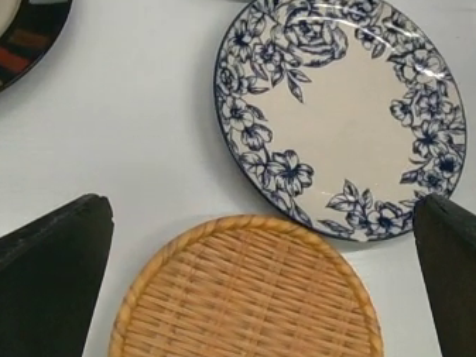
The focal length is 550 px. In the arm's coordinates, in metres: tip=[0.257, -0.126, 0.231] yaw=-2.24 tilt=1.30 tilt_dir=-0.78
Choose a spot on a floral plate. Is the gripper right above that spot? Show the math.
Floral plate: pixel (341, 110)
Where the gripper would land: (150, 298)
Error right in the image ≈ 0.137 m
Error up in the image ≈ 0.152 m
Image right, in the arm's axes = (cos(yaw), sin(yaw)) = (cos(-2.24), sin(-2.24)) = (-0.620, -0.784)
Image up, in the arm's axes = (-sin(yaw), cos(yaw)) = (0.784, -0.620)
Move = error right · image right + error up · image up = 0.137 · (-0.620, -0.784) + 0.152 · (0.784, -0.620) = (0.034, -0.202) m
New position = tip + move = (0.257, -0.126) + (0.034, -0.202) = (0.291, -0.328) m
Length of the move = √(0.034² + (-0.202)²) = 0.205 m
Lined up (within 0.02 m)? 0.205 ≥ 0.02, so no
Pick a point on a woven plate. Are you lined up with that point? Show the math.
Woven plate: pixel (246, 347)
Where the gripper would land: (150, 298)
Error right in the image ≈ 0.063 m
Error up in the image ≈ -0.027 m
Image right, in the arm's axes = (cos(yaw), sin(yaw)) = (cos(-2.24), sin(-2.24)) = (-0.620, -0.784)
Image up, in the arm's axes = (-sin(yaw), cos(yaw)) = (0.784, -0.620)
Move = error right · image right + error up · image up = 0.063 · (-0.620, -0.784) + (-0.027) · (0.784, -0.620) = (-0.060, -0.033) m
New position = tip + move = (0.257, -0.126) + (-0.060, -0.033) = (0.197, -0.159) m
Length of the move = √((-0.060)² + (-0.033)²) = 0.068 m
Lined up (within 0.02 m)? 0.068 ≥ 0.02, so no
